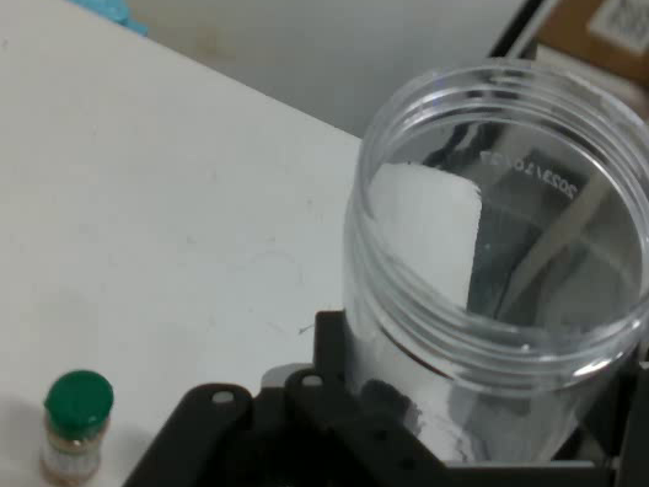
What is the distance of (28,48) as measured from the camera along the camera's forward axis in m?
0.72

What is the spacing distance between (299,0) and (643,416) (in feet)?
3.18

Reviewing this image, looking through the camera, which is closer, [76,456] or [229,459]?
[229,459]

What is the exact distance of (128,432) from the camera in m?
0.53

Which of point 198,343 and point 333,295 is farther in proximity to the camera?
point 333,295

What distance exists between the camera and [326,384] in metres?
0.14

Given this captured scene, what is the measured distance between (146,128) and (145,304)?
195 mm

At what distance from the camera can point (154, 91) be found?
74.2 centimetres

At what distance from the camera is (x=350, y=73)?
1.11m

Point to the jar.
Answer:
[514, 263]

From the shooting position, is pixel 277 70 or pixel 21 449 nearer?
pixel 21 449

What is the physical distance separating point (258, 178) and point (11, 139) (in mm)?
218

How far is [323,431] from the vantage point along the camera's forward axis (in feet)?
0.40

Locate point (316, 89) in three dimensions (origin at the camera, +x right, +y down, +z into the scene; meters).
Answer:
(-0.012, -0.235, 1.137)

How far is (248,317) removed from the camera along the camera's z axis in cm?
62.1

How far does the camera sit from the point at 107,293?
59.2 centimetres

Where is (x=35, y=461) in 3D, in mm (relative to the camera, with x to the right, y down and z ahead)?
(-193, 146, 499)

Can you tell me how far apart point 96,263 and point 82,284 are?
0.075ft
